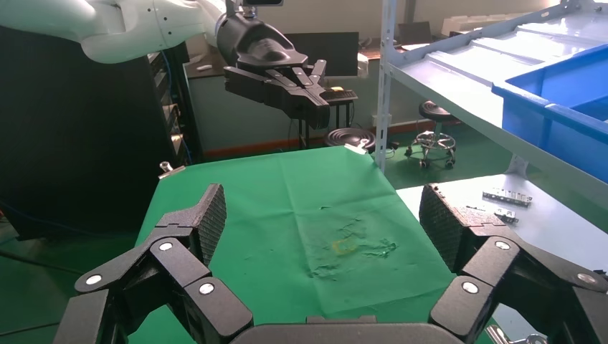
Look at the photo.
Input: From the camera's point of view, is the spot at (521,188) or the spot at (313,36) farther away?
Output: the spot at (313,36)
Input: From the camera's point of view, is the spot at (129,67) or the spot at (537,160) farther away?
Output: the spot at (129,67)
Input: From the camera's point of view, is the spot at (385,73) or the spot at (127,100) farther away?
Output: the spot at (127,100)
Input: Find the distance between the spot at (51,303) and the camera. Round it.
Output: 1.6 m
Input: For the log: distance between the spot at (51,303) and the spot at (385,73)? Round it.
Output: 2.0 m
